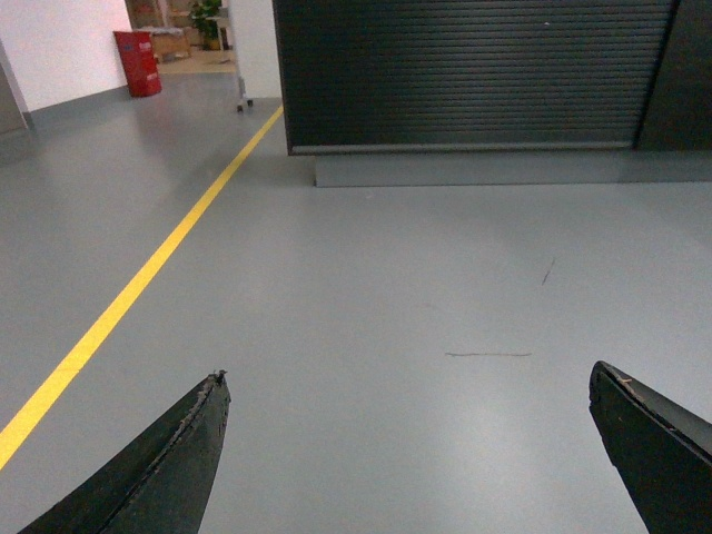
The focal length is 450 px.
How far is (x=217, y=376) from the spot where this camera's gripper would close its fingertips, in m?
0.044

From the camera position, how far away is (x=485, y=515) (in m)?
0.646

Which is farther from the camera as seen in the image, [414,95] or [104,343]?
[414,95]

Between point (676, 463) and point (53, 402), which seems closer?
point (676, 463)

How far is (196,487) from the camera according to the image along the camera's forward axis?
84 mm

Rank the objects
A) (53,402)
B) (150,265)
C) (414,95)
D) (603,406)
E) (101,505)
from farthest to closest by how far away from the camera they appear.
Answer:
(414,95), (150,265), (53,402), (603,406), (101,505)

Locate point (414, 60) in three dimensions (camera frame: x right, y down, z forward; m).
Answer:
(0.155, -0.731, 1.513)

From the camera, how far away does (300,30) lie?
1.470 meters

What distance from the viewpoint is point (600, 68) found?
152.6cm

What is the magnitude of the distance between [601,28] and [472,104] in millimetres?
466

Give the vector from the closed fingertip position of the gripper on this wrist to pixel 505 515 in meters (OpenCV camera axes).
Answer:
(0.190, 0.329, 0.545)

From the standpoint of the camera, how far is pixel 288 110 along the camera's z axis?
1587 mm

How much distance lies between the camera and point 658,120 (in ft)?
5.246

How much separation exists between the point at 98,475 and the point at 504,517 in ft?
2.292

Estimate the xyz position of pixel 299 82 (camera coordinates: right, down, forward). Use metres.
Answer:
(-0.240, -0.672, 1.552)

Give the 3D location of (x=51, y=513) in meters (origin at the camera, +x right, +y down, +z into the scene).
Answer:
(-0.045, 0.034, 0.063)

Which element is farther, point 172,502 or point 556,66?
point 556,66

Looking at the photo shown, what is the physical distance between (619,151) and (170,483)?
1.983m

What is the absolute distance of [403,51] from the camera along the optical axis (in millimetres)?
1499

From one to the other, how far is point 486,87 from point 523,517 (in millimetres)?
1376

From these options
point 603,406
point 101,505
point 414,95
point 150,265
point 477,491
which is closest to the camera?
point 101,505

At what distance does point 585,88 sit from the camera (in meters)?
1.557

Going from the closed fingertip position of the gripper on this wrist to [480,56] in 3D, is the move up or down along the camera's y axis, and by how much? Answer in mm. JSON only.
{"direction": "up", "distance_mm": 766}

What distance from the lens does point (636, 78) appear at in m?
1.540

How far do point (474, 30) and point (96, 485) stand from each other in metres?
1.682

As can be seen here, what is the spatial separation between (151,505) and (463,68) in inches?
65.92

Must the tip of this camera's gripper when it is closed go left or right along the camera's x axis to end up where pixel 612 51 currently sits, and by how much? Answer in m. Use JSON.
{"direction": "right", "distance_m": 0.814}
